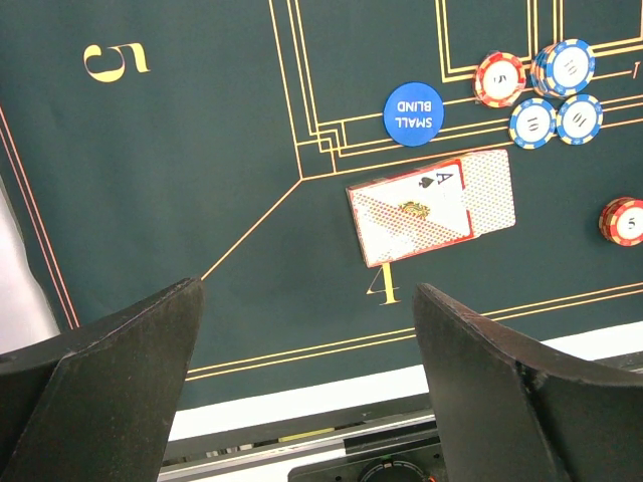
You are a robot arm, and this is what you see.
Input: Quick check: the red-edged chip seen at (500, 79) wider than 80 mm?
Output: no
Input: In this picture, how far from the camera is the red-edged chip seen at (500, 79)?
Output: Looks like 0.305 m.
